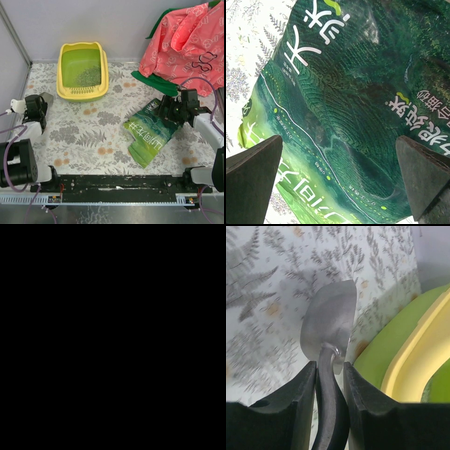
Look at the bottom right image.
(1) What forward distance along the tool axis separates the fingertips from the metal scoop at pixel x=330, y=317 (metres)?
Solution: 0.035
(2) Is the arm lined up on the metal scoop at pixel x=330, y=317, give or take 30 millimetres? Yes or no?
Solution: yes
